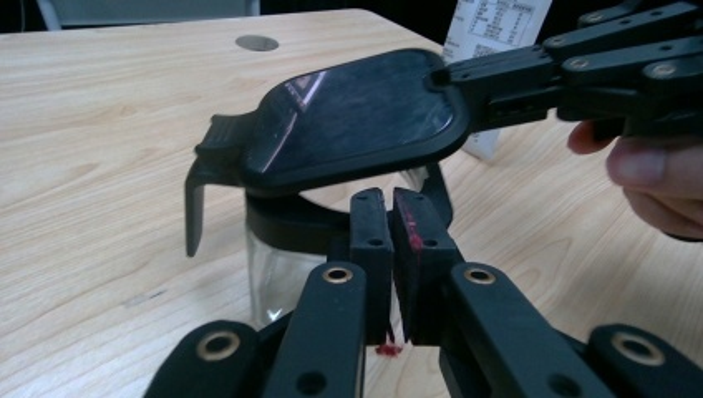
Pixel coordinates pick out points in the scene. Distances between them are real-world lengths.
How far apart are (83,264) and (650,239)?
367 millimetres

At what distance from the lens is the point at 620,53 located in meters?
0.117

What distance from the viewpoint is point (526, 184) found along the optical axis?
293 millimetres

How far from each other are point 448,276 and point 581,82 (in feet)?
0.291

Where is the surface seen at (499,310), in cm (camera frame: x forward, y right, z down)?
(6.1, 2.5, 1.9)

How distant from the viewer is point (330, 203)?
24.0 centimetres

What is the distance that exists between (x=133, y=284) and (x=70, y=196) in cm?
8.0

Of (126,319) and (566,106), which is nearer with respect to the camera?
(566,106)

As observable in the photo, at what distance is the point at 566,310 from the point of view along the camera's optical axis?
8.06 inches

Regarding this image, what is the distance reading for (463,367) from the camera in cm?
6.9

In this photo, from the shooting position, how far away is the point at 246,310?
17.5 cm

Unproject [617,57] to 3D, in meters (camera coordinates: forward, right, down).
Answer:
(0.115, 0.086, -0.046)

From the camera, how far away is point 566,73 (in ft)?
0.389

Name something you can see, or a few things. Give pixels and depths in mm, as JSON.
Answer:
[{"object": "jar", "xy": [274, 266], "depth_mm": 136}, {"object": "lid", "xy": [357, 116], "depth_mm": 121}]

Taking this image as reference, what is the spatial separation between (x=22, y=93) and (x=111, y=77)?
63mm

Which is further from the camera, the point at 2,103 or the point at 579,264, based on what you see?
the point at 2,103

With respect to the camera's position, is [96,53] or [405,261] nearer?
[405,261]

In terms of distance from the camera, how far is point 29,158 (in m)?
0.226
